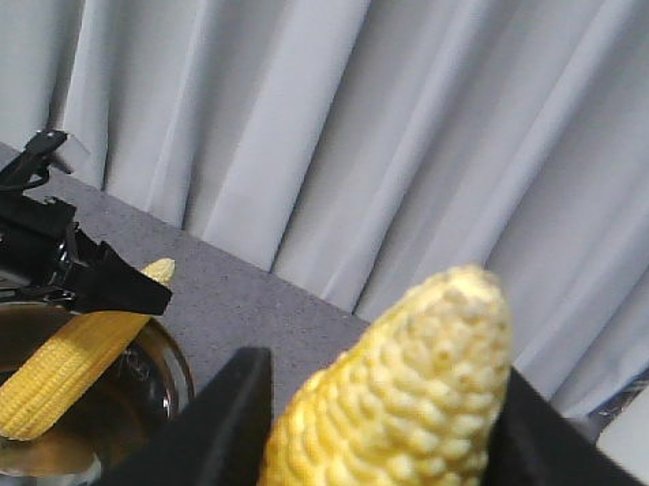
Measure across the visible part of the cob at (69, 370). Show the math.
Real span: about 5.0 cm
Edges: (43, 344), (88, 388)
Apparent span = sqrt((88 - 43)^2 + (388 - 344)^2) = 63 px
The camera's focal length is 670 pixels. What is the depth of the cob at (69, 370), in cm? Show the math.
Depth = focal length * real span / apparent span = 670 * 5.0 / 63 = 53.2 cm
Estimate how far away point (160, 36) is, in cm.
80.6
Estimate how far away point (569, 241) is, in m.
0.785
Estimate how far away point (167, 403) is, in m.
0.560
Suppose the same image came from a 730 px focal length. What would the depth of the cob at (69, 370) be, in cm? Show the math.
Depth = focal length * real span / apparent span = 730 * 5.0 / 63 = 57.9 cm
